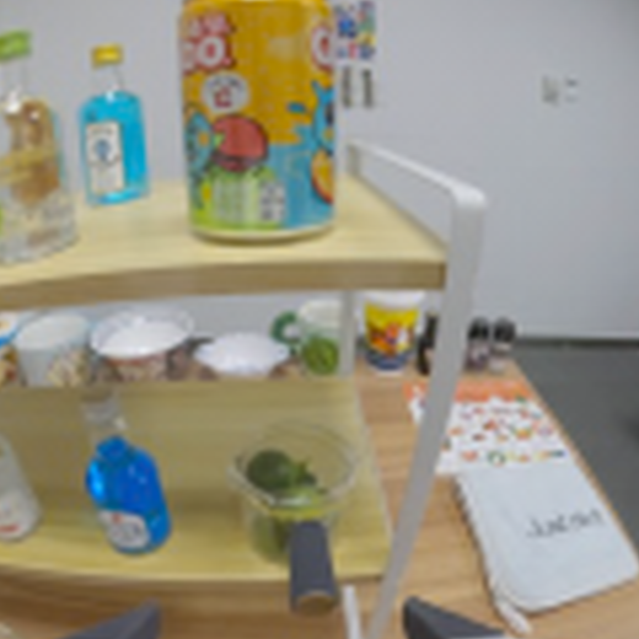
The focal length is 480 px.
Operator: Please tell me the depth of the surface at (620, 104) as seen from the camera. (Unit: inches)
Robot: 73.4in or so.
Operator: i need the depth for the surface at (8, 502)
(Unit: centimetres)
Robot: Estimated at 20.6cm.
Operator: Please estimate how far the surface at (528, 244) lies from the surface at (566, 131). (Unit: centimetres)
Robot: ~63.1cm
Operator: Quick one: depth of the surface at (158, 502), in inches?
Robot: Depth: 8.7in.
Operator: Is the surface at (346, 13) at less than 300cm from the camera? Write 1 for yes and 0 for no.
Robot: 1
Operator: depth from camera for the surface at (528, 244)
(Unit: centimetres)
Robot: It's roughly 216.7cm from the lens.
